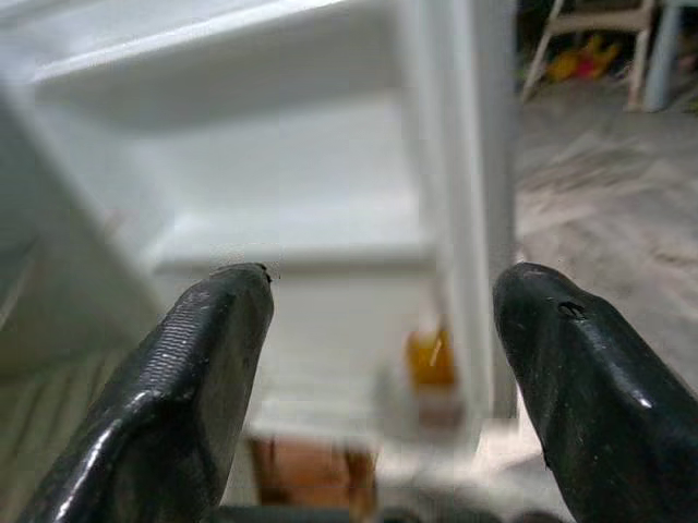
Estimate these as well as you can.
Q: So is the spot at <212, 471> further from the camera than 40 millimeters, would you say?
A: Yes
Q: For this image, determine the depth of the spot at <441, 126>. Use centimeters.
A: It's 28.1 centimeters away.
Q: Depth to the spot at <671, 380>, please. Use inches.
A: I'd estimate 2.3 inches.
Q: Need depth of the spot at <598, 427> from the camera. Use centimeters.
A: Roughly 6.3 centimeters from the viewpoint.
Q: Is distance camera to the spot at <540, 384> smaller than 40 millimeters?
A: No
